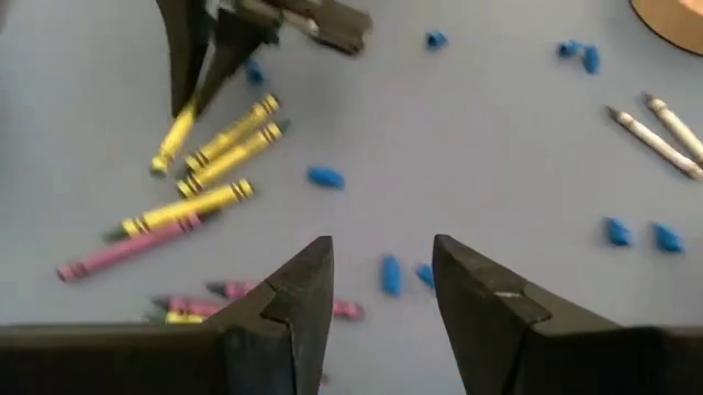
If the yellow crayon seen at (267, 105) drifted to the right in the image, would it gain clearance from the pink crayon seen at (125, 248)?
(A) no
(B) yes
B
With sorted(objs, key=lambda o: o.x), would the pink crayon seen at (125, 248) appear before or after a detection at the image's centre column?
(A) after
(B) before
B
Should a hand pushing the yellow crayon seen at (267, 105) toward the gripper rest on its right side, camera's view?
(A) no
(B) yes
A
